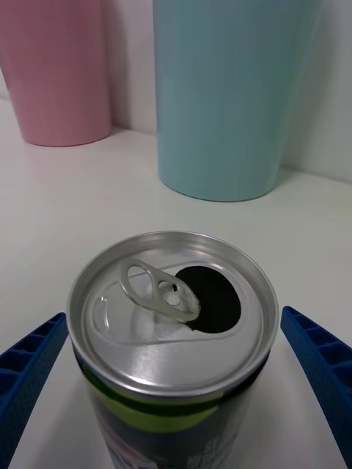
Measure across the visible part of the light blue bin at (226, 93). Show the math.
Actual size ≈ 13.9 cm
Edge pixels: (157, 100), (295, 100)
Size in the image = 295 − 157 = 138 px
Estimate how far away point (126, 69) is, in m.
0.468
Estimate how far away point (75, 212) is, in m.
0.296
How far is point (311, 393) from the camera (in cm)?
15.4
